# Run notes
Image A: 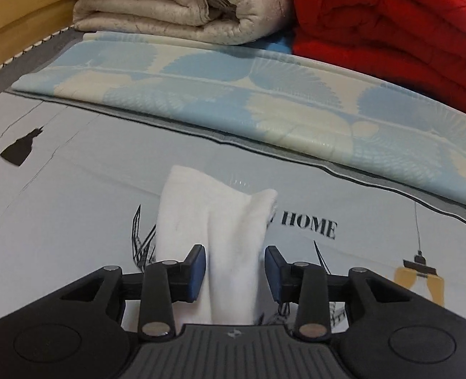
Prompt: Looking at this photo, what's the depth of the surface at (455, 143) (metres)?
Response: 0.310 m

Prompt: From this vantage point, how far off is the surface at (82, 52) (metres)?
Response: 0.433 m

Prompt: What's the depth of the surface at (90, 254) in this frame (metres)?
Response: 0.186 m

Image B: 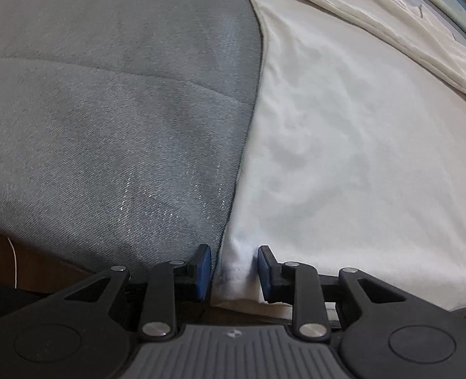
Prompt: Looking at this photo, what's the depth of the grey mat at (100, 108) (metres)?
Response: 0.177 m

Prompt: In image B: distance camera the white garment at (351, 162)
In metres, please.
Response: 0.216 m

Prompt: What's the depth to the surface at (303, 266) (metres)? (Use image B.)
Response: 0.103 m

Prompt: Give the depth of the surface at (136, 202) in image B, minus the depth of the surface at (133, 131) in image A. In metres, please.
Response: -0.117 m

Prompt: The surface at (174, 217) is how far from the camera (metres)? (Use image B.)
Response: 0.173 m

